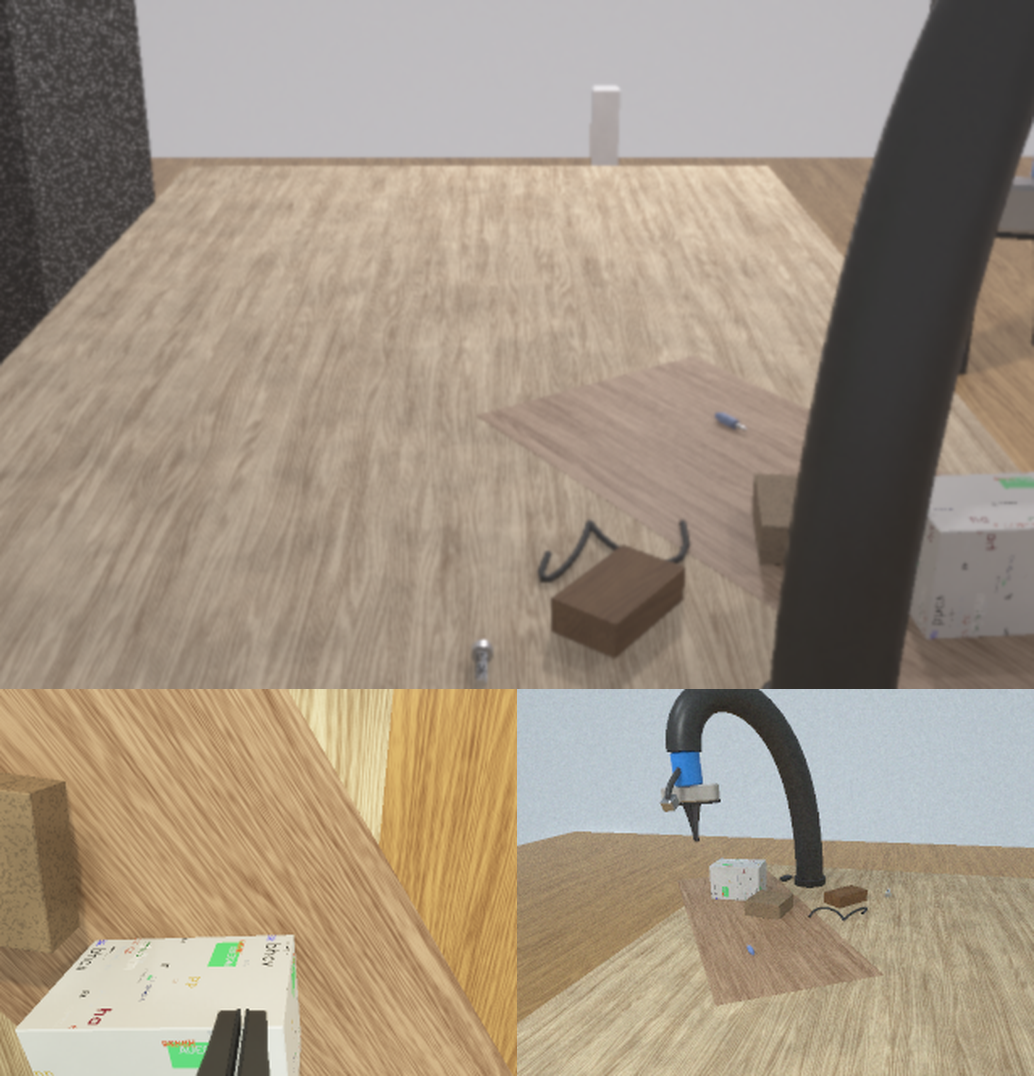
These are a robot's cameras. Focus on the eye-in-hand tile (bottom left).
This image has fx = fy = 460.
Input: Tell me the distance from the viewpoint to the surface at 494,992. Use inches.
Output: around 43.5 inches
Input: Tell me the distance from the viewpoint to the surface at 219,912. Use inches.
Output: around 10.9 inches
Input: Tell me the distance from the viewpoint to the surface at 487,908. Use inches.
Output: around 40.3 inches
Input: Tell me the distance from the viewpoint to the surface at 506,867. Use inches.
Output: around 38.7 inches
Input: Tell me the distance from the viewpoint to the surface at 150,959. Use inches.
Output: around 10.5 inches
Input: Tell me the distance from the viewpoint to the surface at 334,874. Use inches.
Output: around 10.2 inches
